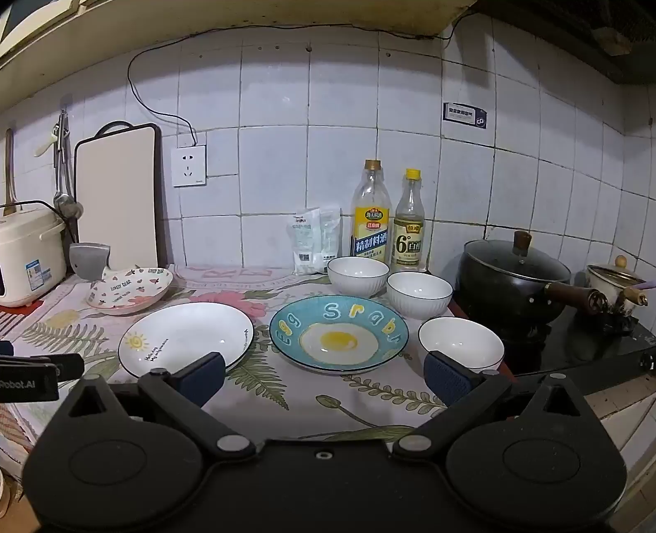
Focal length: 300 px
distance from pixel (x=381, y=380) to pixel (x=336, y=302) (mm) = 182
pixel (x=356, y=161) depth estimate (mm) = 658
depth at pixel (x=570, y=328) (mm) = 549
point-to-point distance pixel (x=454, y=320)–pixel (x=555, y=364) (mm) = 269
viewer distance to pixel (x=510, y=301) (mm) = 485
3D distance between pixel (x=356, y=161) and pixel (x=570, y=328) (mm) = 637
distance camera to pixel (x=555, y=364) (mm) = 442
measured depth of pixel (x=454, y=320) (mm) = 411
